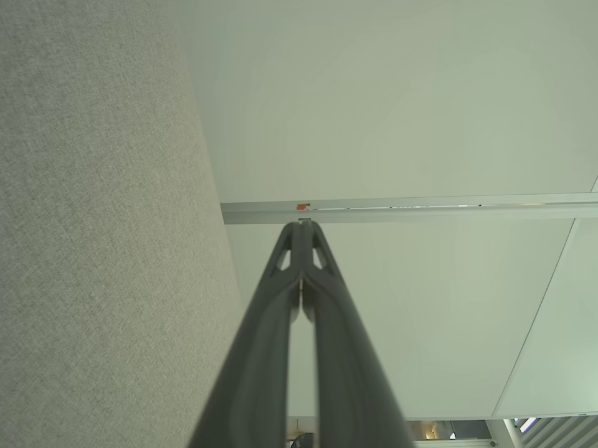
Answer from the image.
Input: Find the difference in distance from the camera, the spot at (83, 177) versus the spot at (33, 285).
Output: 1.3 inches
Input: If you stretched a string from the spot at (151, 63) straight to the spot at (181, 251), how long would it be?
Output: 7.4 inches
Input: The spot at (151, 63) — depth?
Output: 10.7 inches
